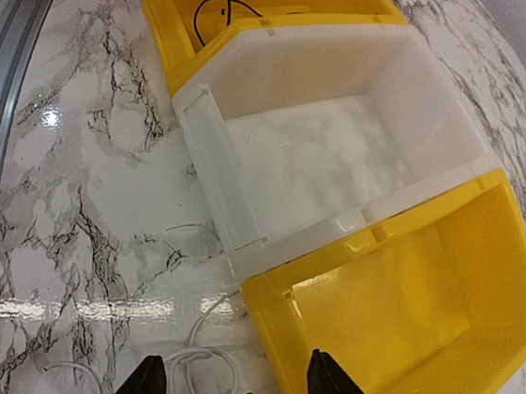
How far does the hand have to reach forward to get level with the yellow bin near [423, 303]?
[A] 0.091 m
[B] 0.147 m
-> A
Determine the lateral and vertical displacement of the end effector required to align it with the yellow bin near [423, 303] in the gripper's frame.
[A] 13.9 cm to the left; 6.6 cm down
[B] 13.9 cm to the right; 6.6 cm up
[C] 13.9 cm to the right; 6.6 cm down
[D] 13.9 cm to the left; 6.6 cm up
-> C
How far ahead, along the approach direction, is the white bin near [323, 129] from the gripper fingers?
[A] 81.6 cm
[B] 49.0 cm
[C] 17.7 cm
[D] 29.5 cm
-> C
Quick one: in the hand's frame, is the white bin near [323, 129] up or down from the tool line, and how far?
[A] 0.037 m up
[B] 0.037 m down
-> A
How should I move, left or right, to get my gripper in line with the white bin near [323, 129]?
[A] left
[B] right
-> B
